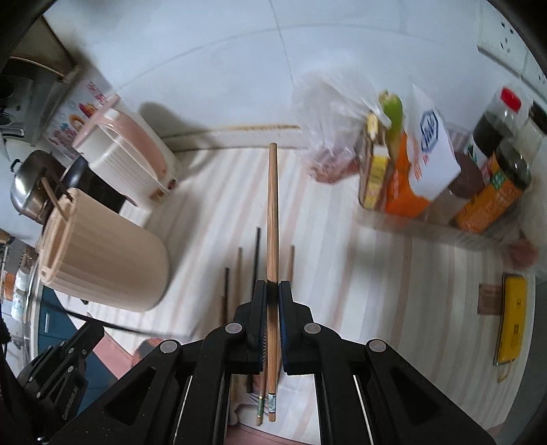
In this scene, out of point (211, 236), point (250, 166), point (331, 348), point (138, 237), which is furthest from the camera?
point (250, 166)

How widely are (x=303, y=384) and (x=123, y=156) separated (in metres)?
0.463

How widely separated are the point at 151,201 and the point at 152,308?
22.6 centimetres

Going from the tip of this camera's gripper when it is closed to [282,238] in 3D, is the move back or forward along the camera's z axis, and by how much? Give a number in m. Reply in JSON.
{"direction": "forward", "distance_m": 0.189}

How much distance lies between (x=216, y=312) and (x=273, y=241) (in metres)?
0.218

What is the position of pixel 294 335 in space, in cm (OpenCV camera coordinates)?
(0.9, 4.2, 8.0)

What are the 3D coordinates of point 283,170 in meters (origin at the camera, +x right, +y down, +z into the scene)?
(0.020, -0.111, 0.369)

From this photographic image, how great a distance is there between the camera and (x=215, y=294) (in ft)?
1.005

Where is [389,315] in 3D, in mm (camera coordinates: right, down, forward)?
(158, 112, 237)

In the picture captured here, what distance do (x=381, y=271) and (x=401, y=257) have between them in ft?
0.129

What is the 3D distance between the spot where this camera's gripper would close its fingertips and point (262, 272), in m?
0.177

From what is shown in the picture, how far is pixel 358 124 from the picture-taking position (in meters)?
0.238

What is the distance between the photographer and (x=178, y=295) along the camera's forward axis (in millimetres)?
319

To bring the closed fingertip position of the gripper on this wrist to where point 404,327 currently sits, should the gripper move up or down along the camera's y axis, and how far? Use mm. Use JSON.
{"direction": "down", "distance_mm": 92}

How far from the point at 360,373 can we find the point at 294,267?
233 mm

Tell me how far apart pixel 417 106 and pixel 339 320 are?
0.904ft

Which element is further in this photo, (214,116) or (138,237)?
(214,116)

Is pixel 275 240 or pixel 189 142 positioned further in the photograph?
pixel 189 142

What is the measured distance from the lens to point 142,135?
0.261m

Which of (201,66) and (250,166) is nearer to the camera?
(201,66)

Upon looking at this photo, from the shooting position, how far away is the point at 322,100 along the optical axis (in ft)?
0.805

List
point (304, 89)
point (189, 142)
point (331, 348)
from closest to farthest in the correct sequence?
1. point (331, 348)
2. point (304, 89)
3. point (189, 142)

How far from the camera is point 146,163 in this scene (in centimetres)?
33.2

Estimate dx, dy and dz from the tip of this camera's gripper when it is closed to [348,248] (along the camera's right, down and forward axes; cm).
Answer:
(10.7, -1.3, 15.9)

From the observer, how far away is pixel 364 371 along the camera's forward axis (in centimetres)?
6.2

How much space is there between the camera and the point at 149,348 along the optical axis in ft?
0.953

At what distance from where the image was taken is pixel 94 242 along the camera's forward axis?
0.637 ft
